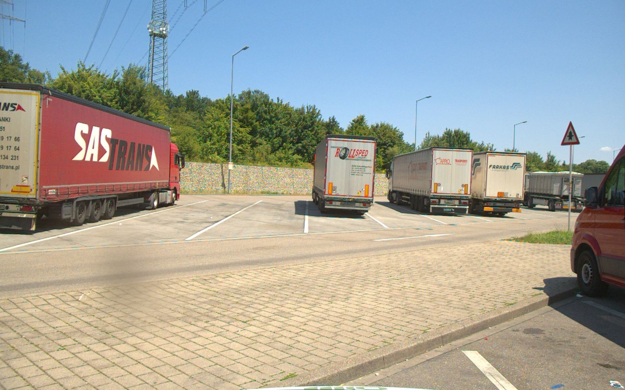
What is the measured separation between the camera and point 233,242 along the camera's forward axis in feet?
48.9

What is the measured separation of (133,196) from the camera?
24224 mm

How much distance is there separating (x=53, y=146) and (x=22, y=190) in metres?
1.50

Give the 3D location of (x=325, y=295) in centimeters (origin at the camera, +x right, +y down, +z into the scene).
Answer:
(10, 131, 695)

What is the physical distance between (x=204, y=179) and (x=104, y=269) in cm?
3803

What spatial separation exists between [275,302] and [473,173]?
27.2 meters

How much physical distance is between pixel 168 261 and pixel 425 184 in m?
24.9

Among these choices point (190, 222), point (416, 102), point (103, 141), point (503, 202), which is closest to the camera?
point (103, 141)

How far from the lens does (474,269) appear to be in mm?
9591

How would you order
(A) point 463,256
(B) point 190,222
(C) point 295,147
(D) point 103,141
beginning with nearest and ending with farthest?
(A) point 463,256 < (D) point 103,141 < (B) point 190,222 < (C) point 295,147

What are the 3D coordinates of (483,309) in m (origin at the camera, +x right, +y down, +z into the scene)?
(2.06, 1.39, 6.50)

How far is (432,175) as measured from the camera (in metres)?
32.2

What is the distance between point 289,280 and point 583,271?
4.70 meters

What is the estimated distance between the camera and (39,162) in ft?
47.8

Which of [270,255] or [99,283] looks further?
[270,255]

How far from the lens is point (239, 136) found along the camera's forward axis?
53.3 m

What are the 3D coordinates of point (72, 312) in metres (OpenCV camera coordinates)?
(-2.70, 1.26, 5.78)

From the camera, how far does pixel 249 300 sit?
6.57 meters

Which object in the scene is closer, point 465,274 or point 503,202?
point 465,274

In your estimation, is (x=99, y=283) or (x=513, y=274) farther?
(x=513, y=274)

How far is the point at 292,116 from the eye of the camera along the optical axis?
58267 mm

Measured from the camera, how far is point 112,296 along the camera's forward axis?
21.5ft

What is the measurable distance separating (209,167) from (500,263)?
39.4 metres
